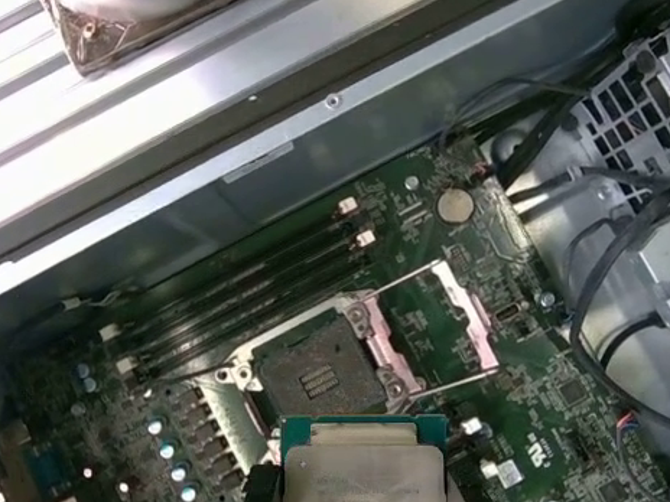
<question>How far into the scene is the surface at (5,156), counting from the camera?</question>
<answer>Depth: 35.8 cm.</answer>
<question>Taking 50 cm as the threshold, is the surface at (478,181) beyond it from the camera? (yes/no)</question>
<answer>No.</answer>
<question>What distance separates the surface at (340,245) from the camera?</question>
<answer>Around 32.4 cm.</answer>
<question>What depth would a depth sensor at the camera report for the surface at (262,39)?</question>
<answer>I'd say 36.1 cm.</answer>
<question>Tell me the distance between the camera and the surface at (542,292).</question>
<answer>Looks like 32.3 cm.</answer>
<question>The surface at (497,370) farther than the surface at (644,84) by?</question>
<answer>I'd say 4.4 cm.</answer>
